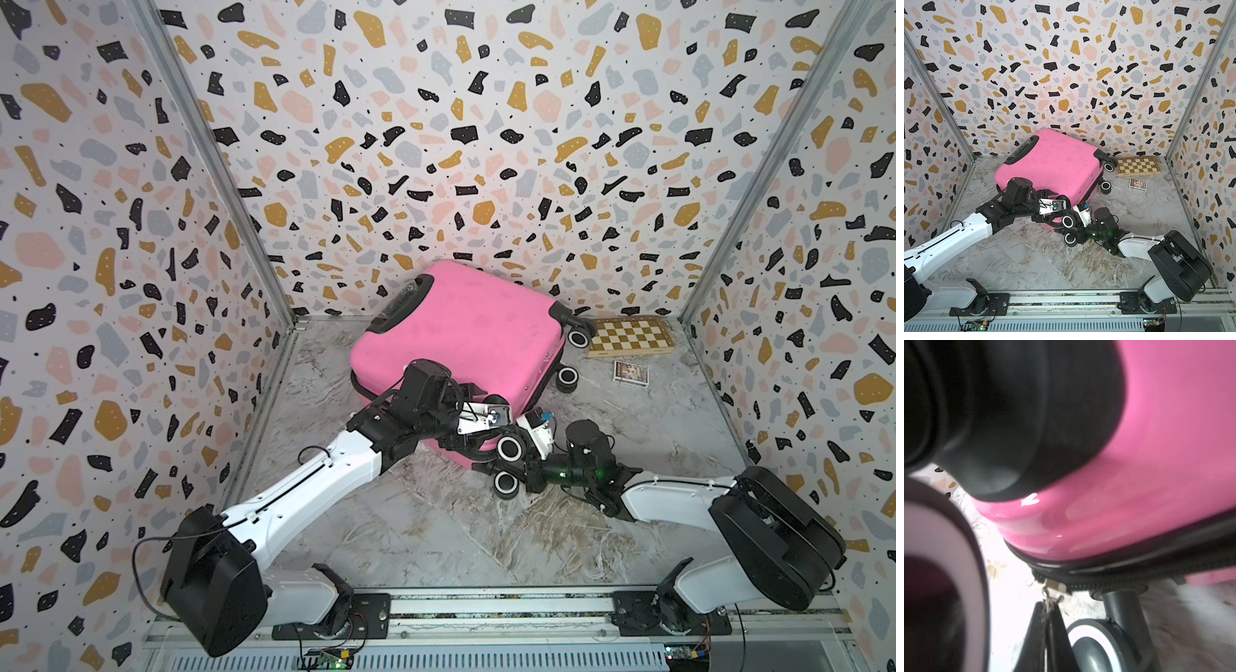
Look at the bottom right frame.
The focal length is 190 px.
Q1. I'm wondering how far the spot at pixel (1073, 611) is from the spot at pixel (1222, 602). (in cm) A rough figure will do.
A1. 12 cm

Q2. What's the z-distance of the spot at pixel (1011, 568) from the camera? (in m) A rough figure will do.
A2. 0.26 m

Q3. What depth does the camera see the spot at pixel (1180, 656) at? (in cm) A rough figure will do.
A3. 14 cm

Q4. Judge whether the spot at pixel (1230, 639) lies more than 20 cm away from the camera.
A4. nope

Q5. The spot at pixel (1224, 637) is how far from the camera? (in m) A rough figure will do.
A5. 0.13 m

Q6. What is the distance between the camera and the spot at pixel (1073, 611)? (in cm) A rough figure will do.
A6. 19 cm

